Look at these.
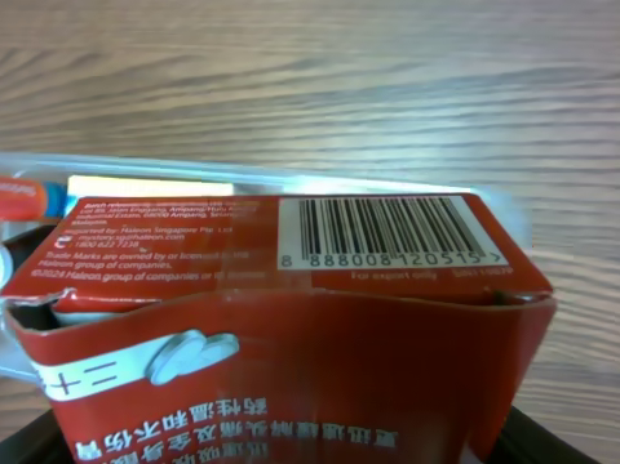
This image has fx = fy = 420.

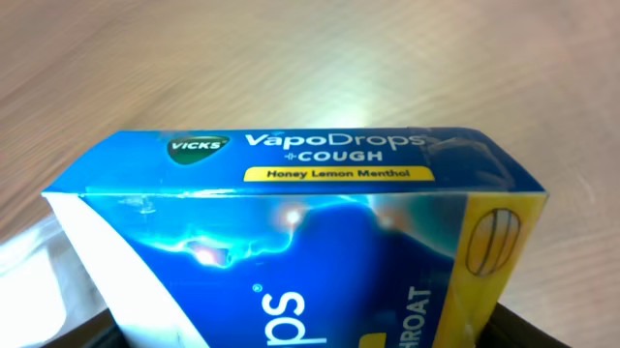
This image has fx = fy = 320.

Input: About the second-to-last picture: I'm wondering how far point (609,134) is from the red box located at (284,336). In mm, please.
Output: 305
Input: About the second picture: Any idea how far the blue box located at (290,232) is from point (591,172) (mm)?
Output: 313
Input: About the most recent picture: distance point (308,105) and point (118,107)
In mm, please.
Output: 219
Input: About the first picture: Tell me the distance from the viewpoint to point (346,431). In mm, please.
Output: 62
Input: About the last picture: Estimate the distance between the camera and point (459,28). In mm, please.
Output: 273
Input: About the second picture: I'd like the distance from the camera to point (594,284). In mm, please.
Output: 262
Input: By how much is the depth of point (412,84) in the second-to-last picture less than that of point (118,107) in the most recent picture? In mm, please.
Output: 56
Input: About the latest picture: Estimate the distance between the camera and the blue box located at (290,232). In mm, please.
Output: 55
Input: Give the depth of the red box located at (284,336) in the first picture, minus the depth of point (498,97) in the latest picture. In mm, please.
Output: -215
